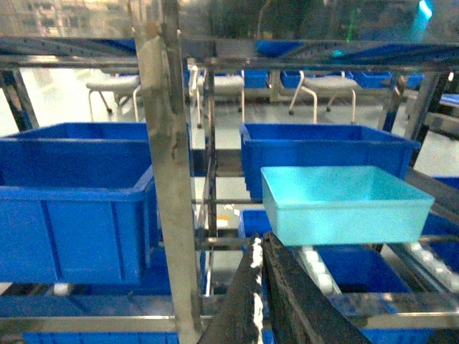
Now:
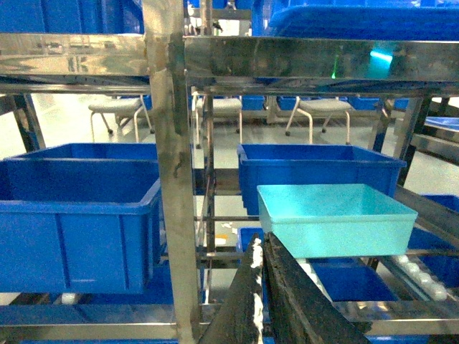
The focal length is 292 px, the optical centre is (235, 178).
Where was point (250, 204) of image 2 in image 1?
[253, 187]
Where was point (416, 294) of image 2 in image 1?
[430, 284]
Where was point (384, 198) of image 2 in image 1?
[396, 181]
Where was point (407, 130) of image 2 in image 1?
[420, 109]
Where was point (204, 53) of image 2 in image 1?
[203, 12]
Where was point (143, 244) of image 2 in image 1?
[139, 232]
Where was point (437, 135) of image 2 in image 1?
[453, 114]
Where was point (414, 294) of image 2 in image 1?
[428, 285]
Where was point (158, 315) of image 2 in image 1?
[156, 308]
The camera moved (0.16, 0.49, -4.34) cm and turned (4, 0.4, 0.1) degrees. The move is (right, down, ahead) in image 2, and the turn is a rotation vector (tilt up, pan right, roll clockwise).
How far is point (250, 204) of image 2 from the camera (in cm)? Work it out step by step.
Same point in image 1: (253, 187)
Lens distortion: small
Corrected for the turn = (253, 187) rotated by (-4, -0.4, -0.1) degrees = (251, 207)
Disparity in y = 207 - 204 = 3 px, too small to triangulate
Depth ≈ 85.6 cm
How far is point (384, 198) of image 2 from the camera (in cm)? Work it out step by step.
Same point in image 1: (396, 181)
Lens distortion: small
Corrected for the turn = (396, 181) rotated by (-4, -0.4, -0.1) degrees = (394, 201)
Disparity in x = 394 - 384 = 10 px
Pixels from centre = 394 - 235 = 159 px
Depth = (focal length * move right - pixels from centre * move ahead) / disparity = (292 * 0.16 - 159 * (-4.34)) / 10 = (46.72 - (-690.06)) / 10 = 736.78 / 10 = 73.7 cm
